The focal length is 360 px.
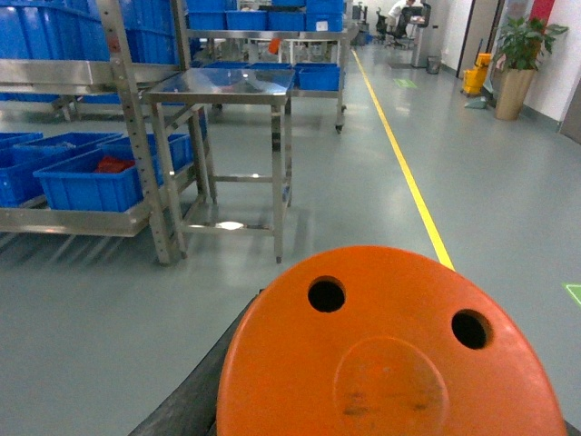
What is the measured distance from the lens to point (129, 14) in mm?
1509

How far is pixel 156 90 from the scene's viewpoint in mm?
1407

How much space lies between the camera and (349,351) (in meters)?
0.076

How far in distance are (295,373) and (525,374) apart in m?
0.046

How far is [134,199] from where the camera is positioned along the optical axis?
4.963ft

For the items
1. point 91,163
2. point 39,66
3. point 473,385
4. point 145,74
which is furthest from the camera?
point 91,163

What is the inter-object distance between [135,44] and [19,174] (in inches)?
28.73

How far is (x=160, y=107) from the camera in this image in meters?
1.403

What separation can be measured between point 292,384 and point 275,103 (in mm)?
1366

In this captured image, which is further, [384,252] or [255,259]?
[255,259]

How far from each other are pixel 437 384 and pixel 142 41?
183.7 centimetres

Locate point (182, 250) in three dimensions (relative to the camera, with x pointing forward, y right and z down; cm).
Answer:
(176.6, -55.1, 11.6)

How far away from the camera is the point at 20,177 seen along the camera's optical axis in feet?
4.941

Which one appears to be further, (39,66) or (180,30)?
(180,30)

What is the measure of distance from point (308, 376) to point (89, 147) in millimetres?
2212

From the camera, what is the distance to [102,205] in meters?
1.445

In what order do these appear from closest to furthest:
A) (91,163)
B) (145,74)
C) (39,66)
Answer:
(39,66) → (145,74) → (91,163)

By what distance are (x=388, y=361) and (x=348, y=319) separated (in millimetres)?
12

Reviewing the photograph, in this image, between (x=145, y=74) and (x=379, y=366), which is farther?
(x=145, y=74)

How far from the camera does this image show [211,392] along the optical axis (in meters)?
0.077

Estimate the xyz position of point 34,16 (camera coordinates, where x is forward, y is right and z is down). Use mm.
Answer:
(1089, -783, -629)

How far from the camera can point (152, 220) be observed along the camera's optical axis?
1.586 meters

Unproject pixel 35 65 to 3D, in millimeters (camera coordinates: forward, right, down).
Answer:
(1130, -812, -501)
